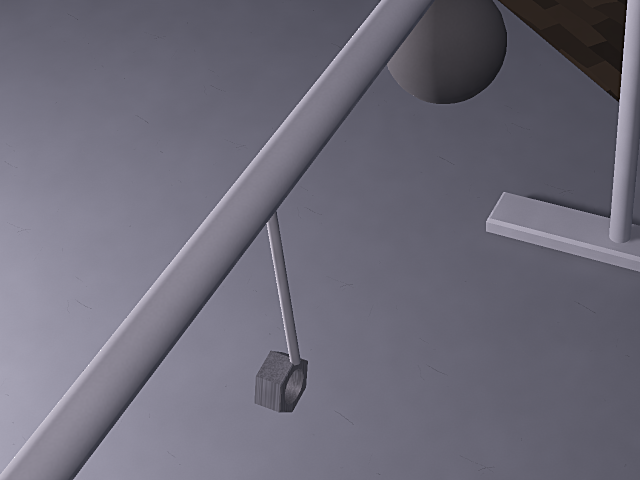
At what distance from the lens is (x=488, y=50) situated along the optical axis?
398 millimetres

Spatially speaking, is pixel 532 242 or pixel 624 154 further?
pixel 532 242

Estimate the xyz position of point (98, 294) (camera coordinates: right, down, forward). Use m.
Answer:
(-0.137, 0.034, 0.797)

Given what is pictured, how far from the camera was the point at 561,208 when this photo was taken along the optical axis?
31.31 inches

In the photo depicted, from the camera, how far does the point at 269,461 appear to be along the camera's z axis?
69.1 cm

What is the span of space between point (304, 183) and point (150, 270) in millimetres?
121

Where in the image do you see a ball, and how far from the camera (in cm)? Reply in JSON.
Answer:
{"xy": [451, 51], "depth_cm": 39.4}

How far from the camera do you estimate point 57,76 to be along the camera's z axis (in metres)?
0.97

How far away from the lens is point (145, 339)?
0.28 m

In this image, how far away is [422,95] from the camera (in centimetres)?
40.8

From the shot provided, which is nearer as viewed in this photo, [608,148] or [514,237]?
[514,237]

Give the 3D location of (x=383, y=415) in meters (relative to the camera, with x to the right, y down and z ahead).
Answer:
(0.035, 0.096, 0.706)

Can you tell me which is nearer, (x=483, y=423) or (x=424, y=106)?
(x=483, y=423)

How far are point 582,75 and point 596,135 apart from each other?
0.222 ft

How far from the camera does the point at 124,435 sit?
71.3cm

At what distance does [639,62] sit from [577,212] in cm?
13.7

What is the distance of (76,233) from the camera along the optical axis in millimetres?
840

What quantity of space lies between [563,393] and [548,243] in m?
0.11
